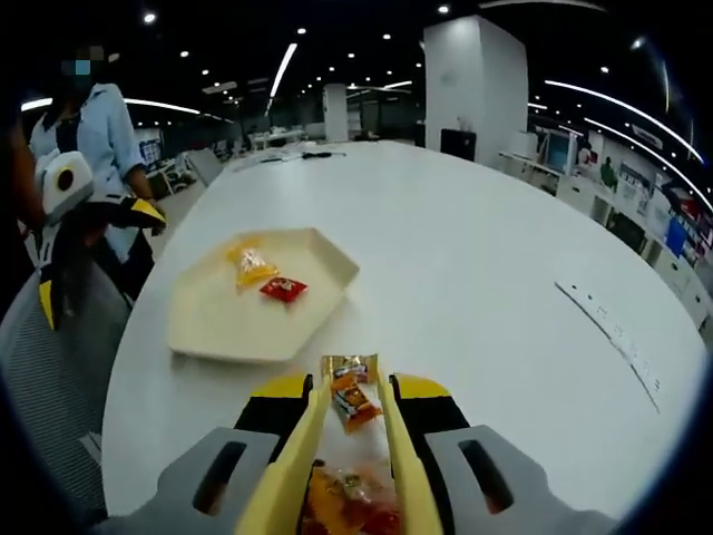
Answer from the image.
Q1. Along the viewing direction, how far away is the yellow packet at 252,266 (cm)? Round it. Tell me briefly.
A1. The camera is 26 centimetres from the yellow packet at 252,266.

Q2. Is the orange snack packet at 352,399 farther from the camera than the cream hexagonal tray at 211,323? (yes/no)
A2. No.

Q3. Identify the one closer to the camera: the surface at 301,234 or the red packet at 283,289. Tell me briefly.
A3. The red packet at 283,289, by the look of it.

